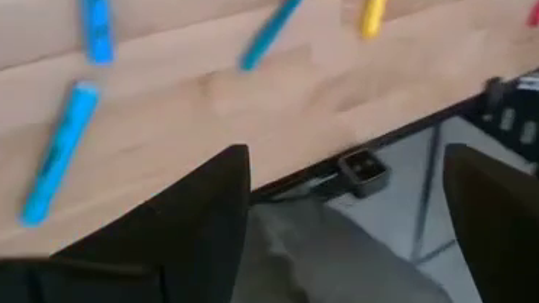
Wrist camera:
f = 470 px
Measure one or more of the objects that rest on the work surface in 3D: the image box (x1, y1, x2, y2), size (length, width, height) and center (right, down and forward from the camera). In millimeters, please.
1. blue marker: [20, 81, 100, 226]; [127, 18, 15]; [-162, 2, 376] mm

